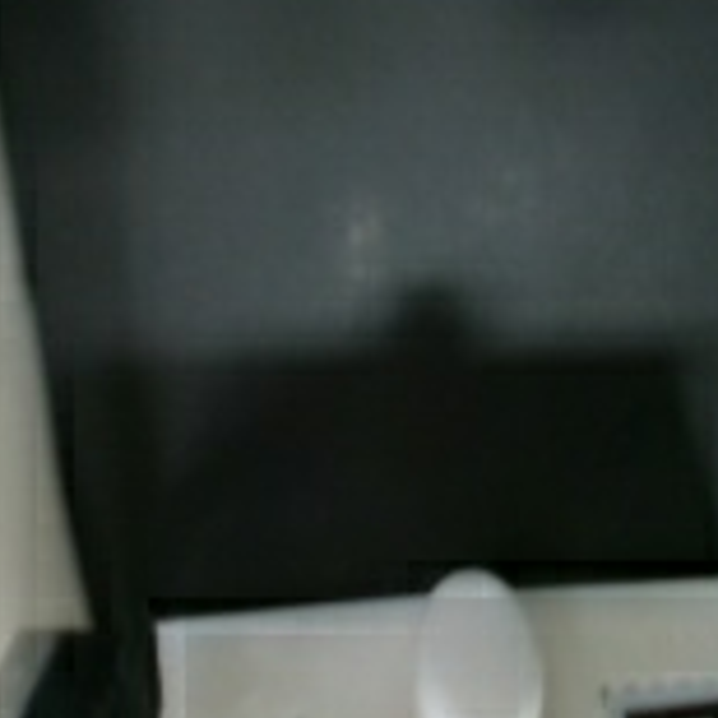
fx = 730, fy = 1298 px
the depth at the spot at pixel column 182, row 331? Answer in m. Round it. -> 0.12 m
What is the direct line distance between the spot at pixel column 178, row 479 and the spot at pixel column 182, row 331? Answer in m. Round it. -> 0.02 m
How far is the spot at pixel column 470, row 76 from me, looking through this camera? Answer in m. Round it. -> 0.11 m
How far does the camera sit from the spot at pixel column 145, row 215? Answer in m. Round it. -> 0.11 m
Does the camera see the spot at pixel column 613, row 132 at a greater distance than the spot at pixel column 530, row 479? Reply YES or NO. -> NO
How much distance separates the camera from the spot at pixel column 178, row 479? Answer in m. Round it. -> 0.13 m
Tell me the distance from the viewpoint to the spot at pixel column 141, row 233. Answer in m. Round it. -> 0.11 m
